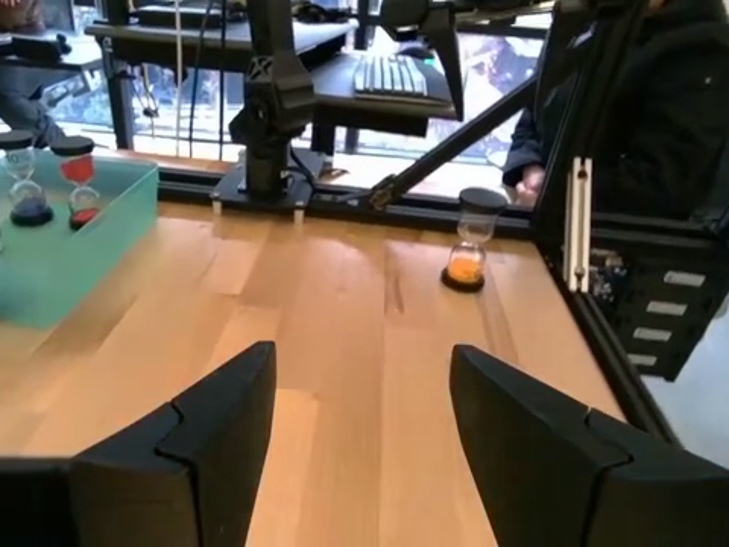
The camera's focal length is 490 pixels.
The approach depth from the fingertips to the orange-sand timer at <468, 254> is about fifteen inches.
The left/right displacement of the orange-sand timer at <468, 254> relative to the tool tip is six inches to the right.
